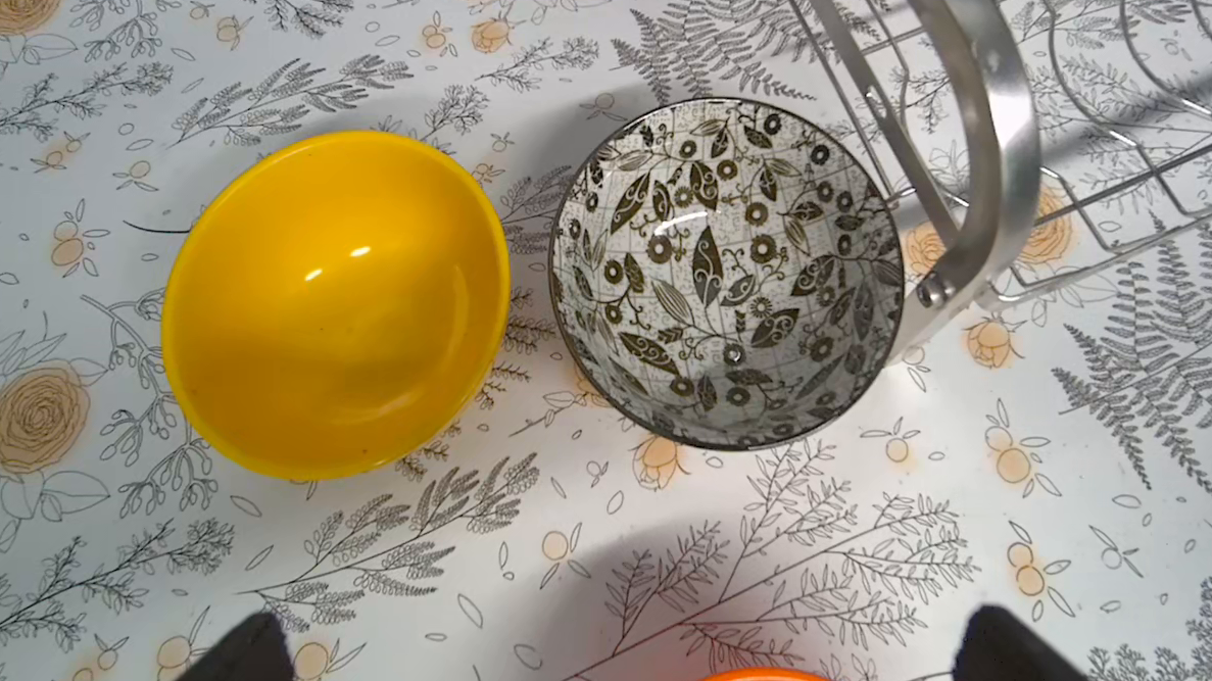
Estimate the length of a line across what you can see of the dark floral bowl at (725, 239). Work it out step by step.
Physical size ≈ 11.8 cm
Opposite edges: (550, 273), (903, 273)
Size in the image = 903 - 550 = 353 px
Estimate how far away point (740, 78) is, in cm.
32.5
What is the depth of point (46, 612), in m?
0.24
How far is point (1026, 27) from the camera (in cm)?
33.6
